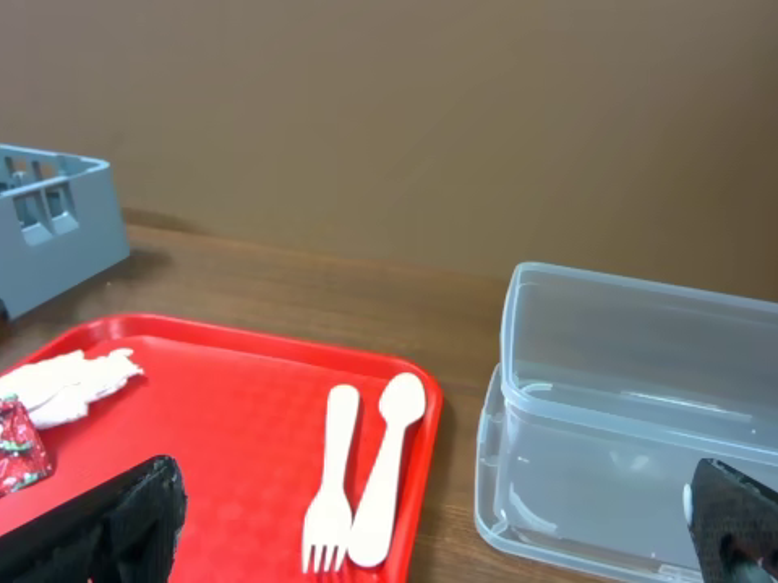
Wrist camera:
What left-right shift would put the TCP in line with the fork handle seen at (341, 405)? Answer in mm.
69 mm left
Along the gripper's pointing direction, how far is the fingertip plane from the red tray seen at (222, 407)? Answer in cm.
23.1 cm
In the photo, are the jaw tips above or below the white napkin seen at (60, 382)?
below
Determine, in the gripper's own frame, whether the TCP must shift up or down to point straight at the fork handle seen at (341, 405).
down
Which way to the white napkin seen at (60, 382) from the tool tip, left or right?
left
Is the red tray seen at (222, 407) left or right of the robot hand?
left
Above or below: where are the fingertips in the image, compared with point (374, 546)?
above
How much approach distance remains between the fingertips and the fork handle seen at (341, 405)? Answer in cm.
23.3 cm
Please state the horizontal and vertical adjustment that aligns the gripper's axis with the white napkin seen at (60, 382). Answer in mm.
240 mm left; 121 mm down
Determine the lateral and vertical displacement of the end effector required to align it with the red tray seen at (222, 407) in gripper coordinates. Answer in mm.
153 mm left; 160 mm down
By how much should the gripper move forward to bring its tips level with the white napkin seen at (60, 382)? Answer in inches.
8.0 in
